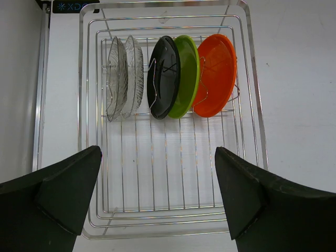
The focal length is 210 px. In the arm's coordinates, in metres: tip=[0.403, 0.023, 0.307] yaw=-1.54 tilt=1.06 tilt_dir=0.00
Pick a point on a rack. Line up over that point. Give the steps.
Rack: at (157, 220)
Where the gripper would land: (156, 160)
Offset right in the picture ≈ 0.002 m
Offset up in the picture ≈ -0.123 m
Picture right, in the arm's axes = (cos(yaw), sin(yaw)) = (cos(-1.54), sin(-1.54)) = (0.031, -1.000)
Picture up, in the arm's axes = (-sin(yaw), cos(yaw)) = (1.000, 0.031)
Move = offset right × picture right + offset up × picture up = 0.002 × (0.031, -1.000) + (-0.123) × (1.000, 0.031) = (-0.123, -0.006) m
Target = tip + move = (0.403, 0.023) + (-0.123, -0.006) = (0.280, 0.017) m
Length of the move = √((-0.123)² + (-0.006)²) = 0.123 m
Lined up before moving (within 0.02 m)? 0.123 ≥ 0.02, so no
